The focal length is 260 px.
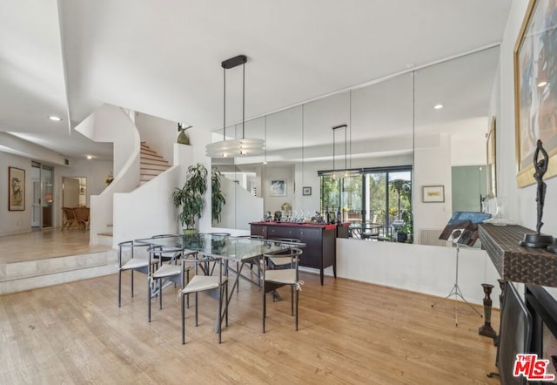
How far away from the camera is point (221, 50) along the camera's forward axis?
3016 mm

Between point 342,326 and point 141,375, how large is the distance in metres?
1.82

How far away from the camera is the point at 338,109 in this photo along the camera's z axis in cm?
460

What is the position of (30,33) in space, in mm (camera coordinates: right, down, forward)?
(-2279, -1457, 2385)

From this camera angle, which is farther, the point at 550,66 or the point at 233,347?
the point at 233,347

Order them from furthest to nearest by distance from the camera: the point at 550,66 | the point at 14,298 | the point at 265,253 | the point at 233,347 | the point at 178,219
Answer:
the point at 178,219 > the point at 14,298 > the point at 265,253 > the point at 233,347 > the point at 550,66

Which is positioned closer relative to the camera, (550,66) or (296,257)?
(550,66)

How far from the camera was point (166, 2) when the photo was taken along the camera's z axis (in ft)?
7.52

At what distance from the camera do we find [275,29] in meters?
2.63

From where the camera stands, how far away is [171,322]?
9.15 feet

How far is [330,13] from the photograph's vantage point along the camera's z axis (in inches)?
95.1

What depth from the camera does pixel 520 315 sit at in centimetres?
133

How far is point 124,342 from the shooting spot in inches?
93.7

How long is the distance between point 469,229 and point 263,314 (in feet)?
7.22

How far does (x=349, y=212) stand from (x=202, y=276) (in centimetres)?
287

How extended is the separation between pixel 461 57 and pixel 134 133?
24.6 ft

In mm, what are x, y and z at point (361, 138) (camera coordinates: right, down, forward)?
(1612, -1055, 5043)

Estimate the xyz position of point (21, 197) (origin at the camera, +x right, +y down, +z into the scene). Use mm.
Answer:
(-7774, 145, 7859)

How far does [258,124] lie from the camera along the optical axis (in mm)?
5520

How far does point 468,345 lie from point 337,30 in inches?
127

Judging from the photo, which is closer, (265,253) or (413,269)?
(265,253)

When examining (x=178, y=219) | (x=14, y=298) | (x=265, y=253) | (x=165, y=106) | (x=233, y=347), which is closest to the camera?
(x=233, y=347)

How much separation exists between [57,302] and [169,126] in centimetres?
623
